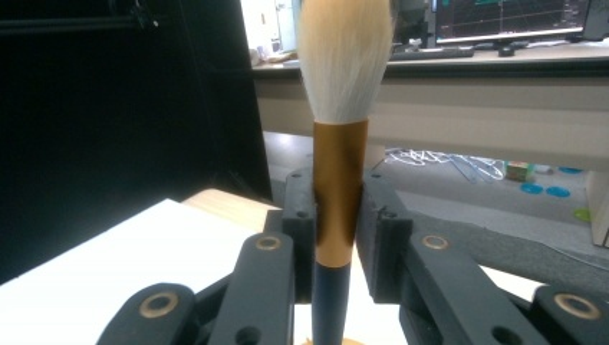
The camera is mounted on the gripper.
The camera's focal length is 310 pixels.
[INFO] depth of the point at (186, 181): 1481 millimetres
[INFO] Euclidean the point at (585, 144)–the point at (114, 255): 1537 millimetres
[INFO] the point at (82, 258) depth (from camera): 471 millimetres
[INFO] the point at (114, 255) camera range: 468 millimetres
